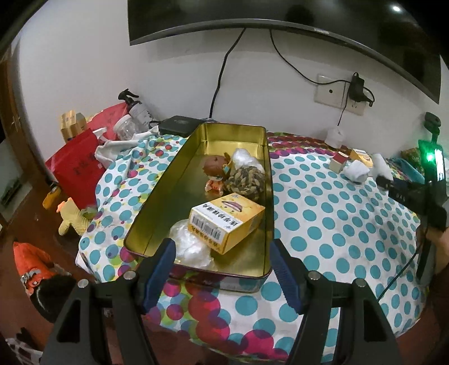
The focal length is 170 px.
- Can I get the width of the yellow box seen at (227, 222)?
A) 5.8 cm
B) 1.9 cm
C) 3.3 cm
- A)
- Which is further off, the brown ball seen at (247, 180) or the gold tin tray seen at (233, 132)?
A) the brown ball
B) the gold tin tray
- B)
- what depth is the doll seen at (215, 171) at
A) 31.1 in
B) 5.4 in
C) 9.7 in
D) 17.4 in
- C)
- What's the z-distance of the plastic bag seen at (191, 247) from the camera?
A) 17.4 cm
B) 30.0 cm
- A)
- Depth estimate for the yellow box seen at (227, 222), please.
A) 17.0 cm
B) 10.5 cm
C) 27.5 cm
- A)
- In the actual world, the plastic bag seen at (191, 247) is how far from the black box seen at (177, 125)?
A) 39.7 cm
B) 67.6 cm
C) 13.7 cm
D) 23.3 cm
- A)
